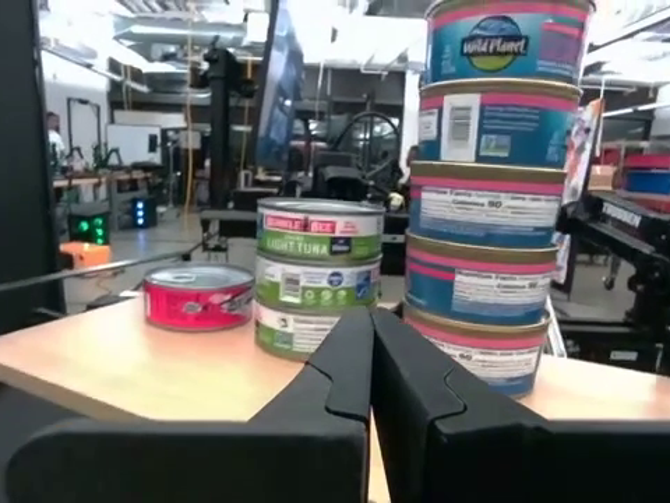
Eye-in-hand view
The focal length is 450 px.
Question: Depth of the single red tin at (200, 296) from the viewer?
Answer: 319 mm.

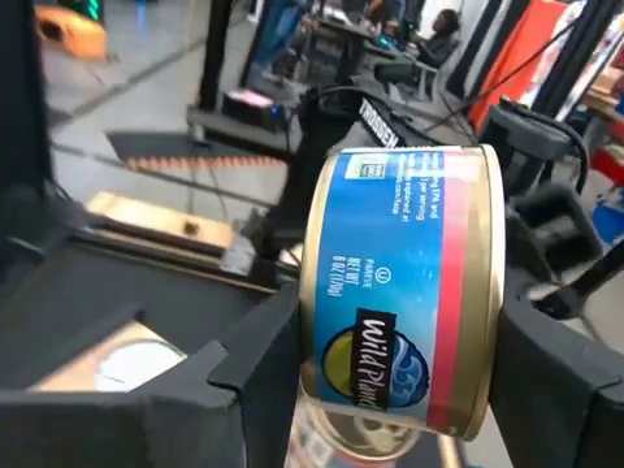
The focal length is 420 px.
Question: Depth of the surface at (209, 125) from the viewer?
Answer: 1146 mm.

